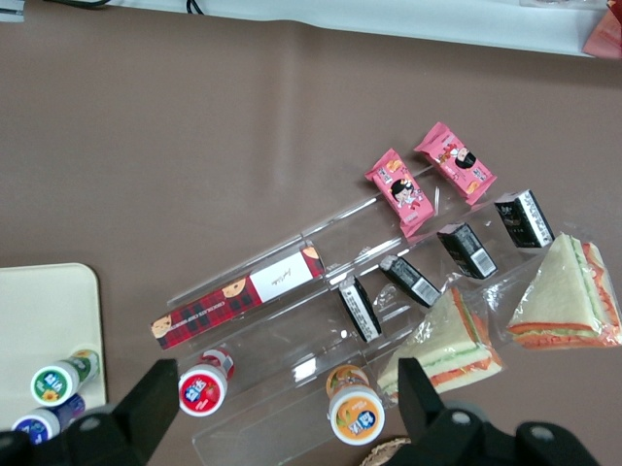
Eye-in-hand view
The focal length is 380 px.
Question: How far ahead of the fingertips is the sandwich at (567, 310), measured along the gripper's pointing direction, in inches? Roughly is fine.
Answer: 9 inches from the fingertips.

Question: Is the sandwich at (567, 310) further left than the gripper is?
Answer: No

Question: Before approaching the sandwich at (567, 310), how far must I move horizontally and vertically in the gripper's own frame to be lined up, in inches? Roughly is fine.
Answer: The gripper should go 11 inches right and 2 inches down.

